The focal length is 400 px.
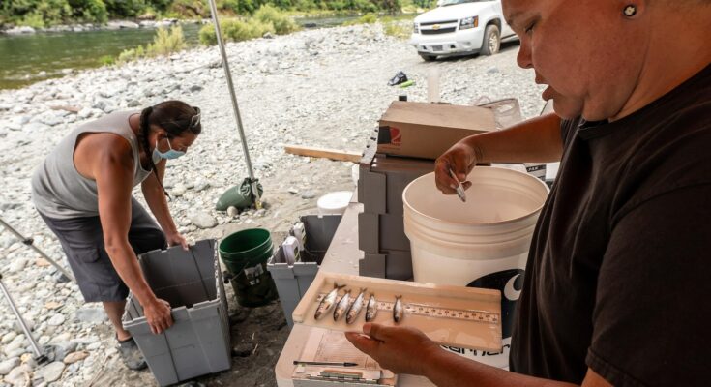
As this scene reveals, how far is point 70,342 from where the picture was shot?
2811 mm

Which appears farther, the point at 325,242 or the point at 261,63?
the point at 261,63

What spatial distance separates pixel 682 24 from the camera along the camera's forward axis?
0.49 meters

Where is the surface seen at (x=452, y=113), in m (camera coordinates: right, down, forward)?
(0.43, -0.35, 1.75)

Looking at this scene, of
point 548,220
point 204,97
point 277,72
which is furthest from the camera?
point 277,72

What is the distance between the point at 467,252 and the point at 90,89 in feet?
39.2

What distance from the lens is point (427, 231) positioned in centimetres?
110

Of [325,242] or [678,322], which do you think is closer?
[678,322]

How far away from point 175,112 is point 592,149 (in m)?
2.32

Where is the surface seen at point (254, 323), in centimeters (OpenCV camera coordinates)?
(-73, 95, 290)

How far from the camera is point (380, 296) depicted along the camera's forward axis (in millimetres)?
1188

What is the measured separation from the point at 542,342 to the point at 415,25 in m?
9.14

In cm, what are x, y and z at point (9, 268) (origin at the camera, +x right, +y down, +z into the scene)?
(-326, 70, 374)

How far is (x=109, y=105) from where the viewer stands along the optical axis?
8.52 m

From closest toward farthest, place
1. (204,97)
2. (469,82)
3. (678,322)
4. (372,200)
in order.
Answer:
(678,322) < (372,200) < (469,82) < (204,97)

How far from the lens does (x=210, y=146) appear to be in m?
6.15

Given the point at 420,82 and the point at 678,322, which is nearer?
the point at 678,322

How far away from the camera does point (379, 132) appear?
5.05 feet

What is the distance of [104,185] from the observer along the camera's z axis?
2.04 metres

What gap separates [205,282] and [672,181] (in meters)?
3.01

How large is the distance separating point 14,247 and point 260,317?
304 cm

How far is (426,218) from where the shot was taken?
1.09m

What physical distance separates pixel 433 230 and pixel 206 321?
66.8 inches
